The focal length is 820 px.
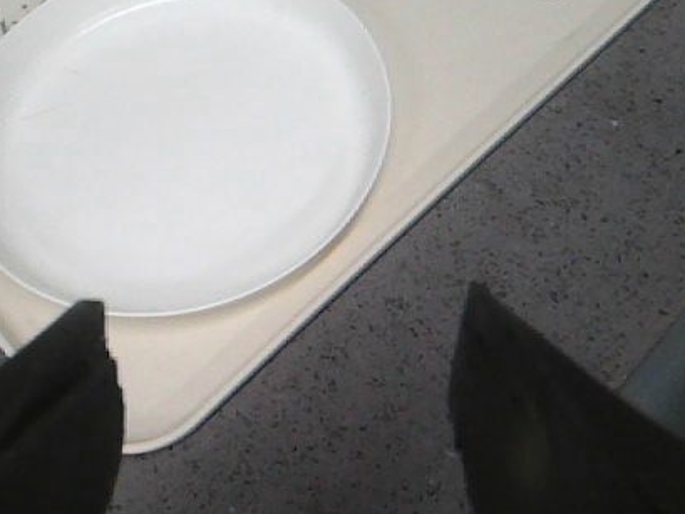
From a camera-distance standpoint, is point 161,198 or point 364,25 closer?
point 161,198

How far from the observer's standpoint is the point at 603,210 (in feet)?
1.084

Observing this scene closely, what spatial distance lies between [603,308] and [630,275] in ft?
0.059

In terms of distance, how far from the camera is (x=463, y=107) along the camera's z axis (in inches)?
13.86

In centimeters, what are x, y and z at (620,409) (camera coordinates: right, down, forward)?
(2.9, 1.5, 8.9)

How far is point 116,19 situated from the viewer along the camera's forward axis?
0.377m

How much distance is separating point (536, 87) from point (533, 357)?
0.277m

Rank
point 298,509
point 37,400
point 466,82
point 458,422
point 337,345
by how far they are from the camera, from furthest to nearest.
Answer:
point 466,82, point 337,345, point 298,509, point 458,422, point 37,400

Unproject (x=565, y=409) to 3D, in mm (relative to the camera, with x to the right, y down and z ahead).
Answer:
(23, 16, 90)

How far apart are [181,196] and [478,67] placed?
142 millimetres

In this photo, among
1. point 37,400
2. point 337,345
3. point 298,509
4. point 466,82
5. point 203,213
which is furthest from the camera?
point 466,82

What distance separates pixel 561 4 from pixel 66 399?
339 mm

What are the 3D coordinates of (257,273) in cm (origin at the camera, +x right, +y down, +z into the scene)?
(-3.3, 0.6, 31.6)

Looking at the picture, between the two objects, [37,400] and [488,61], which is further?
[488,61]

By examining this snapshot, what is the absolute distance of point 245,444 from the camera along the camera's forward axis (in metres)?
0.294

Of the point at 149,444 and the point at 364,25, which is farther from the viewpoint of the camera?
the point at 364,25

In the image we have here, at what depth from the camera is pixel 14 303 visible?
319 mm

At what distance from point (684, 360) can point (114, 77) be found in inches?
10.22

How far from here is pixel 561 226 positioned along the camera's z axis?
0.328 meters

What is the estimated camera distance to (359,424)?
0.972 feet

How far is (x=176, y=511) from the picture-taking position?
0.285 m

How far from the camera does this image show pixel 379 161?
326 mm

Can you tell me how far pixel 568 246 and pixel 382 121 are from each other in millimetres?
88
